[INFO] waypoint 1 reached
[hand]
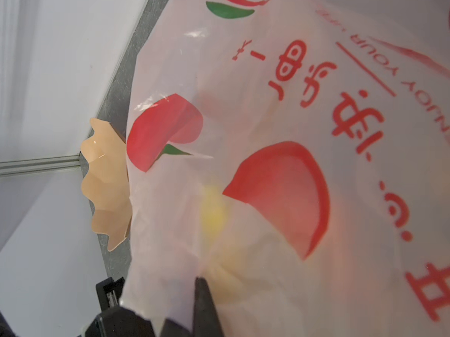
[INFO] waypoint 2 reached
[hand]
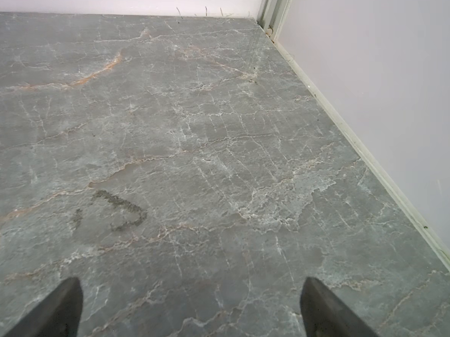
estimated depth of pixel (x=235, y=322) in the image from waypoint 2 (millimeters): 157
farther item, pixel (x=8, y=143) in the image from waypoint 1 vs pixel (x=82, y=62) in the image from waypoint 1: pixel (x=8, y=143) in the image from waypoint 1
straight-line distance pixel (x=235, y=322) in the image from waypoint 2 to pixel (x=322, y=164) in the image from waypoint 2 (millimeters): 151
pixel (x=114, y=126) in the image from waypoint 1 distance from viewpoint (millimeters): 574
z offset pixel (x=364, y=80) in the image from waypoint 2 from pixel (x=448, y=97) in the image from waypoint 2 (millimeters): 65
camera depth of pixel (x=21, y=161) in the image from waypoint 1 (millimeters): 704
